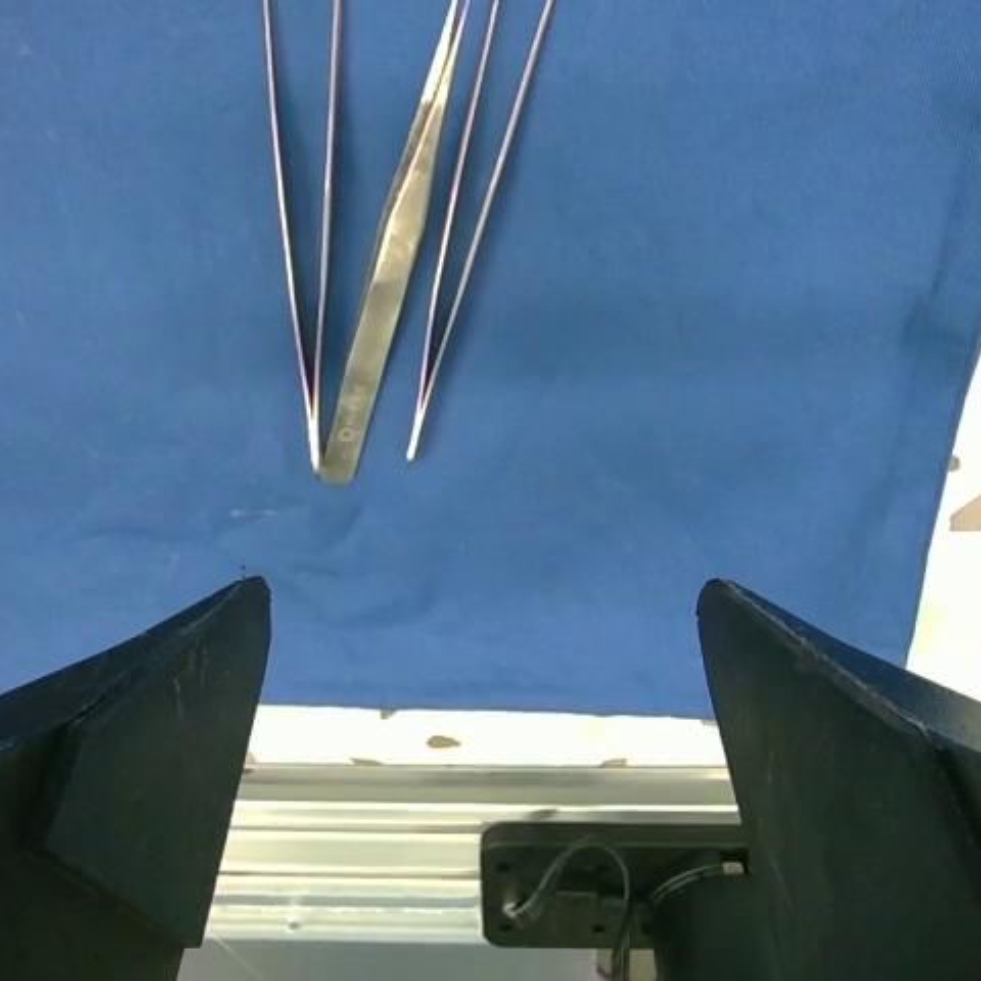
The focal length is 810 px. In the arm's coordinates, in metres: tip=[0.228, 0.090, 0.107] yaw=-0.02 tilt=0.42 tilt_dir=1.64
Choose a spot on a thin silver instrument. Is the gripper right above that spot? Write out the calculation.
Thin silver instrument: pixel (426, 387)
Where the gripper would land: (497, 427)
Offset right in the picture ≈ -0.020 m
Offset up in the picture ≈ 0.013 m
Picture right, in the arm's axes = (cos(yaw), sin(yaw)) = (cos(-0.02), sin(-0.02)) = (1.000, -0.020)
Picture up, in the arm's axes = (-sin(yaw), cos(yaw)) = (0.020, 1.000)
Move = offset right × picture right + offset up × picture up = -0.020 × (1.000, -0.020) + 0.013 × (0.020, 1.000) = (-0.020, 0.013) m
New position = tip + move = (0.228, 0.090) + (-0.020, 0.013) = (0.208, 0.103) m
Length of the move = √((-0.020)² + 0.013²) = 0.024 m
Lined up (within 0.02 m)? 0.024 ≥ 0.02, so no
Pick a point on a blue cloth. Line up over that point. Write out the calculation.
Blue cloth: pixel (726, 317)
Where the gripper would land: (497, 427)
Offset right in the picture ≈ 0.060 m
Offset up in the picture ≈ 0.032 m
Picture right, in the arm's axes = (cos(yaw), sin(yaw)) = (cos(-0.02), sin(-0.02)) = (1.000, -0.020)
Picture up, in the arm's axes = (-sin(yaw), cos(yaw)) = (0.020, 1.000)
Move = offset right × picture right + offset up × picture up = 0.060 × (1.000, -0.020) + 0.032 × (0.020, 1.000) = (0.061, 0.031) m
New position = tip + move = (0.228, 0.090) + (0.061, 0.031) = (0.289, 0.121) m
Length of the move = √(0.061² + 0.031²) = 0.068 m
Already lined up (within 0.02 m)? 0.068 ≥ 0.02, so no
